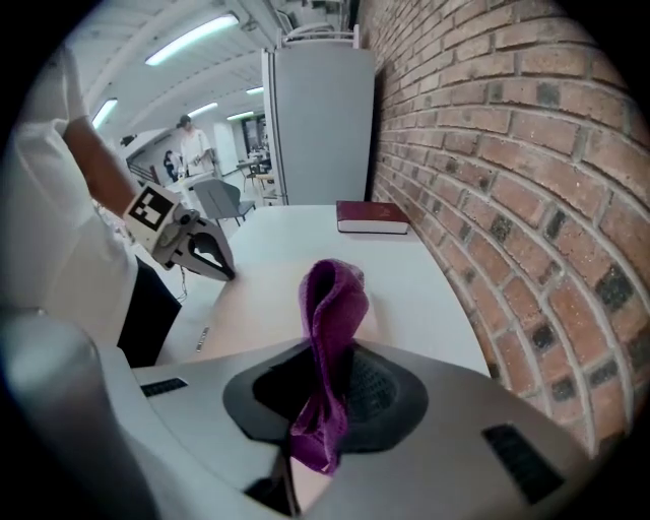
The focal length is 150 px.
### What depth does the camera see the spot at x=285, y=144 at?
That's 0.715 metres.

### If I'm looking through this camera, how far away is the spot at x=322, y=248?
The depth is 0.407 metres.

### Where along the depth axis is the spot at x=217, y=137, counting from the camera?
2.973 metres, roughly.

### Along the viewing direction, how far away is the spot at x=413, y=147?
0.424 metres from the camera.

